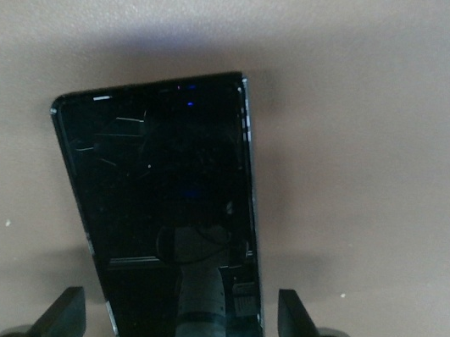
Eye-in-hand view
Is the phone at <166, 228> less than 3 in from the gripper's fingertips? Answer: Yes
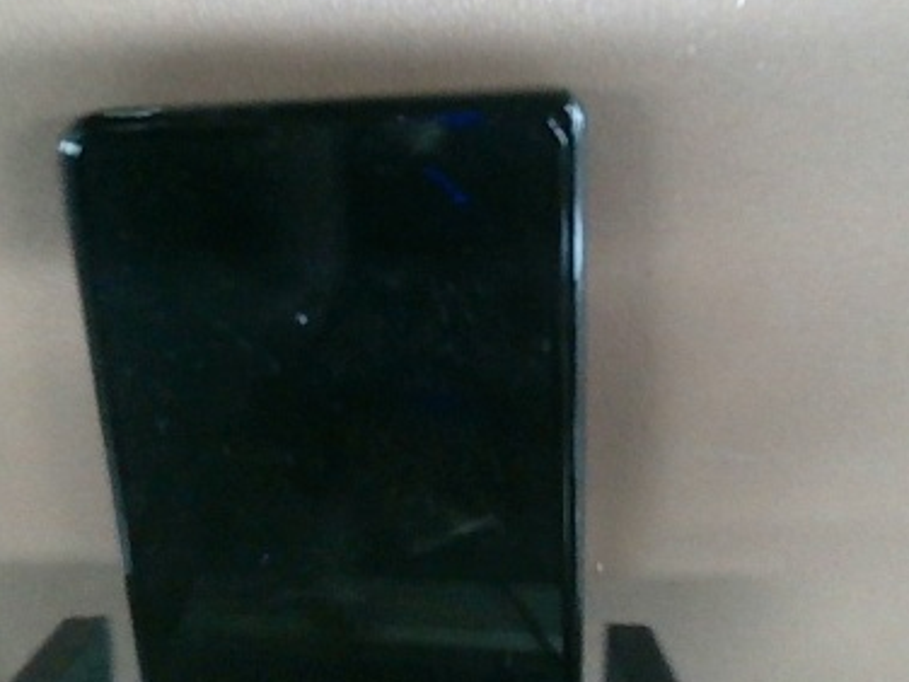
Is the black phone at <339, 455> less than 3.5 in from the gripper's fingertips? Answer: Yes
